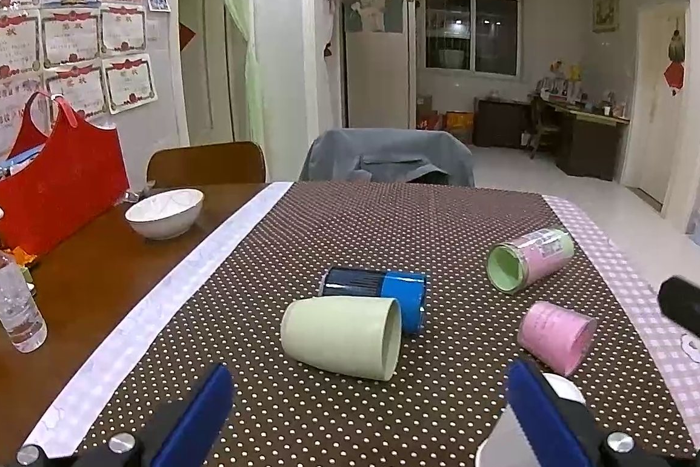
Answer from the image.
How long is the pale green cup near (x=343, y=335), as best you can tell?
0.123 m end to end.
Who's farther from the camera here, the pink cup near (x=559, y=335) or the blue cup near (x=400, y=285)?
The blue cup is the more distant one.
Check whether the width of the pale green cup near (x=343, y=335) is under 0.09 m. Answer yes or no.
yes
